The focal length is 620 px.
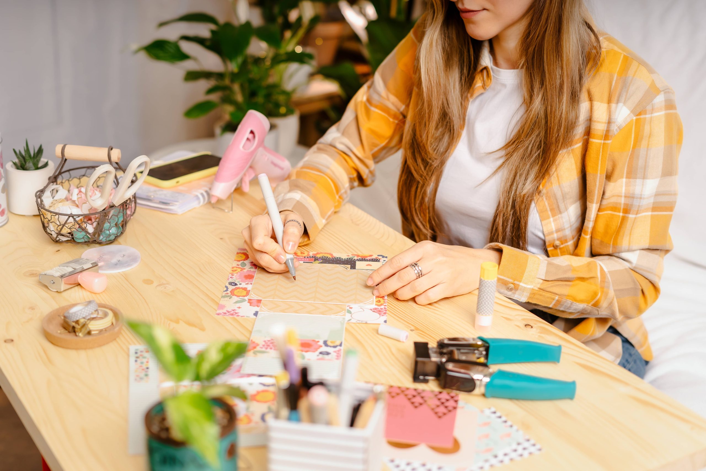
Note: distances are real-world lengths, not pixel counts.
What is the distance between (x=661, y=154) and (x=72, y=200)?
928 mm

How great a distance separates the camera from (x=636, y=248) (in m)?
0.96

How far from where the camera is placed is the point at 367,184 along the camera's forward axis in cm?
133

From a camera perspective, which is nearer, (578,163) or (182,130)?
(578,163)

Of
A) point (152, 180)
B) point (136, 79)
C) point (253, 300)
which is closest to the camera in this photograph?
point (253, 300)

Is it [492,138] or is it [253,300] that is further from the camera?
[492,138]

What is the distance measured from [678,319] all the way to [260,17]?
7.19ft

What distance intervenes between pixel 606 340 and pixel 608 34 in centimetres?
53

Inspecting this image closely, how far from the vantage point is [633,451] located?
625mm

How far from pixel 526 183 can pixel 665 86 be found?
0.85 feet

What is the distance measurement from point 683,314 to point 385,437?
95cm

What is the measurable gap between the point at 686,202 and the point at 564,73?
21.4 inches

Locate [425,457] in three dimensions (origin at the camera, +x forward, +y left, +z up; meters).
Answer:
(0.60, -0.07, -0.21)

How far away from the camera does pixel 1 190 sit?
1032 mm

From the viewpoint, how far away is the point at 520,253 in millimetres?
938

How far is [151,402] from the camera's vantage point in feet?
2.15

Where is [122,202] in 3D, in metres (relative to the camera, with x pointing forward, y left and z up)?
(0.98, 0.37, 0.05)

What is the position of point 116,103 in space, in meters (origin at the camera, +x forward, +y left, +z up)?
(2.53, 0.96, 0.54)

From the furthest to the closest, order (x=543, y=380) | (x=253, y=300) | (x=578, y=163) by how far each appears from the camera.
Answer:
(x=578, y=163)
(x=253, y=300)
(x=543, y=380)

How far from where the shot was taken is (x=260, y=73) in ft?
7.64

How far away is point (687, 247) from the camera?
4.50ft

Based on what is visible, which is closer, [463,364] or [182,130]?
[463,364]

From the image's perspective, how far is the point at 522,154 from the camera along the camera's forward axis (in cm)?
107
